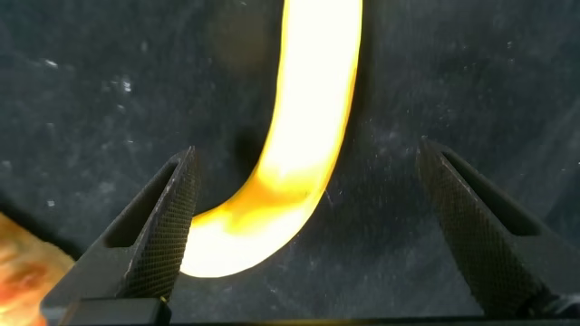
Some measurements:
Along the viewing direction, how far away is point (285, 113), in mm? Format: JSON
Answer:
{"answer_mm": 127}
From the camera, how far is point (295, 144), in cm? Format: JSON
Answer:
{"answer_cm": 12.9}
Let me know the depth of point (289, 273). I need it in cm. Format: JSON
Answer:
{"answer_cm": 16.9}
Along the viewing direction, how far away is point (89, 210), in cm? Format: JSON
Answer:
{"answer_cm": 15.9}
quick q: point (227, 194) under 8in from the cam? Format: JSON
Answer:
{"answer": true}
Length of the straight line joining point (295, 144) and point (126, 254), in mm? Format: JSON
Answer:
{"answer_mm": 78}
